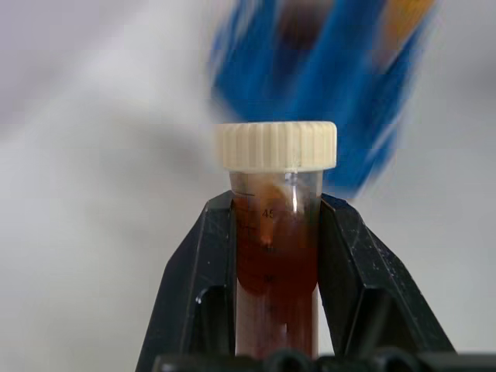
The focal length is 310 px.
What's the depth of the cream cap at <271, 146> in this frame?
A) 3 in B) 2 in C) 1 in
A
